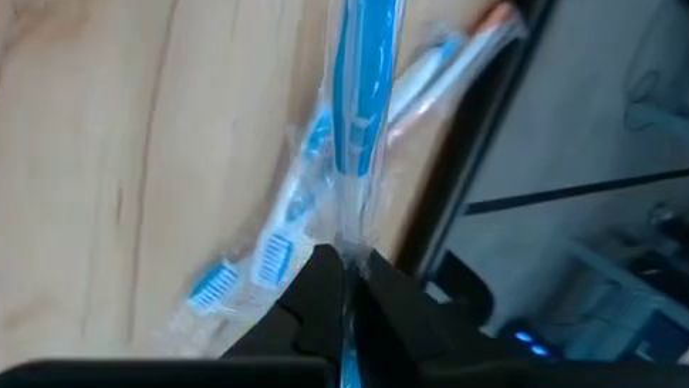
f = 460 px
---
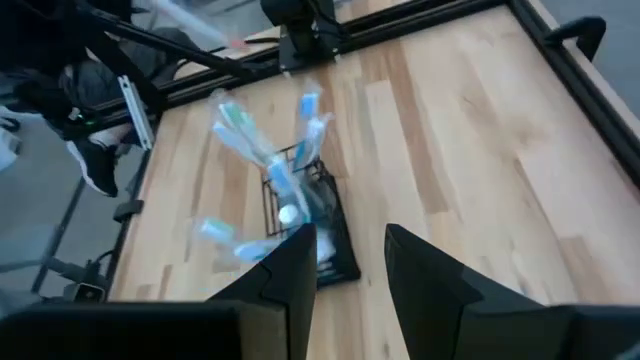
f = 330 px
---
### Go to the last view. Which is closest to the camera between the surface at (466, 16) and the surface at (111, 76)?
surface at (466, 16)

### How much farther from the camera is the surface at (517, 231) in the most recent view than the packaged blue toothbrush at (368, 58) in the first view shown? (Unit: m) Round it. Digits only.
0.3

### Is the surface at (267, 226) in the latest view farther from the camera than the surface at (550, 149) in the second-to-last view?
Nope

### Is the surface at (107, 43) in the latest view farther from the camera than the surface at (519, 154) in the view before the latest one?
Nope

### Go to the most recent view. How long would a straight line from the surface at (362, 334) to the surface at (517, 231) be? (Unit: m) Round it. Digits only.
0.2

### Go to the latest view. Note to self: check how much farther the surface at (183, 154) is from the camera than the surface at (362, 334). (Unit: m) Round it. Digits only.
0.3

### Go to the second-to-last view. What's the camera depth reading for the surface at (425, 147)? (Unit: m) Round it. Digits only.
0.3

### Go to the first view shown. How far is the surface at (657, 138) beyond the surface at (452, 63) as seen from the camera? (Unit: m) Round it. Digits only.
2.9

